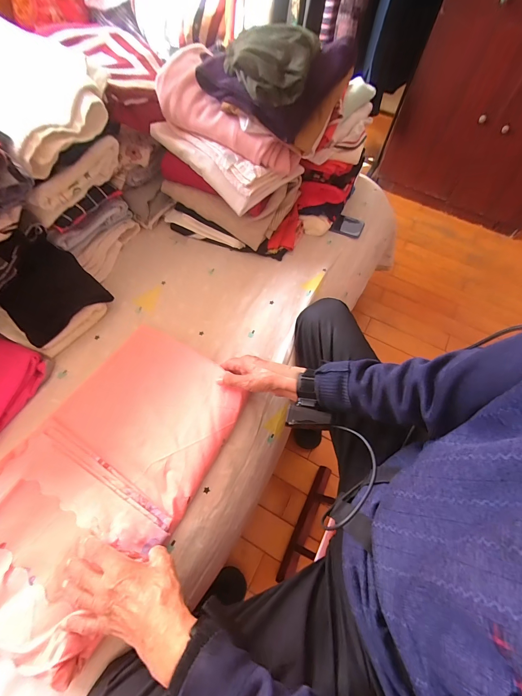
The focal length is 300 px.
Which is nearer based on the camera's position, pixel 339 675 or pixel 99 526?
pixel 339 675

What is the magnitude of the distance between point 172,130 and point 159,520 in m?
0.794

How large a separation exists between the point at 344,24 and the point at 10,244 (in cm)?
168.5

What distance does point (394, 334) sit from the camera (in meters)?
1.219

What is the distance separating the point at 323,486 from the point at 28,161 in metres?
0.966

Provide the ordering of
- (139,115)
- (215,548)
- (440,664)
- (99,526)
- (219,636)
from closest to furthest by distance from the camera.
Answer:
(440,664), (219,636), (99,526), (215,548), (139,115)

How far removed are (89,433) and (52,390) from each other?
13.1 centimetres

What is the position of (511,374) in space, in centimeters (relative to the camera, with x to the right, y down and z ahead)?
(23.8, 2.6, 28.9)

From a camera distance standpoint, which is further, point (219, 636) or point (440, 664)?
point (219, 636)

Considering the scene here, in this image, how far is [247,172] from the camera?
26.19 inches

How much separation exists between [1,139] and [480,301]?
163.3 centimetres

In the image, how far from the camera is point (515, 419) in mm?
262

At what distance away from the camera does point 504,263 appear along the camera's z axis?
144.0cm

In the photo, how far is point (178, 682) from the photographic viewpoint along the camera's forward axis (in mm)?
271

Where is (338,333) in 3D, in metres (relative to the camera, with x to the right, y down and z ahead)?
(0.149, -0.026, 0.592)

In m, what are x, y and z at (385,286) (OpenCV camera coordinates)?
(0.541, -0.263, 1.331)

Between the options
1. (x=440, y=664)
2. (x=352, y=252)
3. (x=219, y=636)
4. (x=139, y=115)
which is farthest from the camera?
(x=352, y=252)

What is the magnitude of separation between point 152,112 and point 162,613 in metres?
0.909

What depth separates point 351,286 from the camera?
0.820 metres

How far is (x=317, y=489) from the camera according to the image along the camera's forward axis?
83.2 cm

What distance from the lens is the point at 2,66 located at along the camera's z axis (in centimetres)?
71.6

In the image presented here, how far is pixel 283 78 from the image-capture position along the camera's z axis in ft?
1.871

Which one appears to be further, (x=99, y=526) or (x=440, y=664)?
(x=99, y=526)
